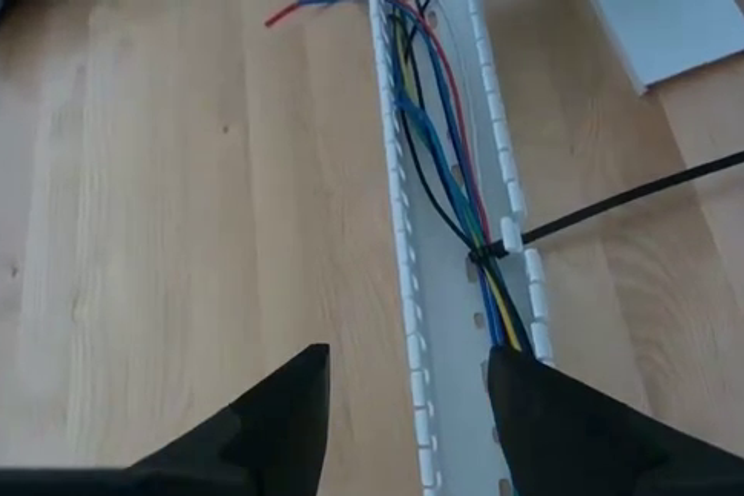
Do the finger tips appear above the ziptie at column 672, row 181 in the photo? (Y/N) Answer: N
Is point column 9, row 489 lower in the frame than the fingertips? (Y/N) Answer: Y
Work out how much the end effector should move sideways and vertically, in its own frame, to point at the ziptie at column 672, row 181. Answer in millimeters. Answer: right 124mm and up 22mm
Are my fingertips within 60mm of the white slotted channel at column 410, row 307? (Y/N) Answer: N
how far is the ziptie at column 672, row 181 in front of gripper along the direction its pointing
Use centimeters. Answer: 12.3cm
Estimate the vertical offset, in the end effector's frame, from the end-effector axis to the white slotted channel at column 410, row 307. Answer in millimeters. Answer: down 22mm
